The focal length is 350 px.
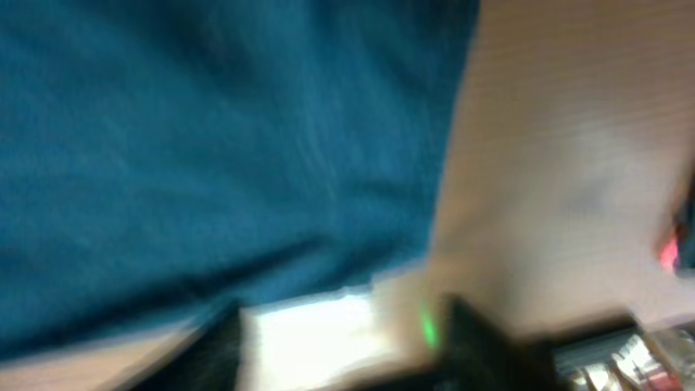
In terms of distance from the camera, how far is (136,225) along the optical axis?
0.165 metres

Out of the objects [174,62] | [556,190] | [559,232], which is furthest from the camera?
[559,232]

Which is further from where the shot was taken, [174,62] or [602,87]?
[602,87]

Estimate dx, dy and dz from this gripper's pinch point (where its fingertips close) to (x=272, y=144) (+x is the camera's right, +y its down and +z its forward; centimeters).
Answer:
(-3.1, -5.6, 5.8)

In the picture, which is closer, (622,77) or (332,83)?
(332,83)

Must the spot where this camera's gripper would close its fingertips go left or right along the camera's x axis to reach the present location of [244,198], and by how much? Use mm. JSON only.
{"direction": "left", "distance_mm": 47}

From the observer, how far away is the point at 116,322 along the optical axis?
0.644 ft

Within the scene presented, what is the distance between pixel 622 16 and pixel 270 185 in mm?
172

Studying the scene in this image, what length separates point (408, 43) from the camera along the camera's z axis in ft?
0.458

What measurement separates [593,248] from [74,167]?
319mm

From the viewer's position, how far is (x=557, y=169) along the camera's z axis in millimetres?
199

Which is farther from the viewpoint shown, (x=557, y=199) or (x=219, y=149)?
(x=557, y=199)

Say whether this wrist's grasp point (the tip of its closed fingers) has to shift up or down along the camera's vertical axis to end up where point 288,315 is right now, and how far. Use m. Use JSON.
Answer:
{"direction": "down", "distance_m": 0.044}

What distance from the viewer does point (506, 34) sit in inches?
5.73

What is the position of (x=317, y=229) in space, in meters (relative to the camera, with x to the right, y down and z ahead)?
(-0.014, 0.019, 0.188)

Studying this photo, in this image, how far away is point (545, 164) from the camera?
195 mm

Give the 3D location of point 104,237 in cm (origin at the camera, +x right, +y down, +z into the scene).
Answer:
(-11.3, 2.0, 16.5)

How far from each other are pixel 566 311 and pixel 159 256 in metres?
0.326

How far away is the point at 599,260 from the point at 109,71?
328 millimetres

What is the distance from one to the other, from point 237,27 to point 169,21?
0.022 metres

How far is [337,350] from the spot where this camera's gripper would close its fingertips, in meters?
0.192

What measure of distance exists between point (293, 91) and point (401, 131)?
5.3 cm

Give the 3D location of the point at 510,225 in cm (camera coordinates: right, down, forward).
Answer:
(10.4, 2.0, 22.0)

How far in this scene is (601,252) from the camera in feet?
0.858

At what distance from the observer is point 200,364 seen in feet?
0.206

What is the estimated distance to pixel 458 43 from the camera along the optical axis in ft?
0.472

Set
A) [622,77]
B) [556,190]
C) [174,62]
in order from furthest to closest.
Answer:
[556,190]
[622,77]
[174,62]
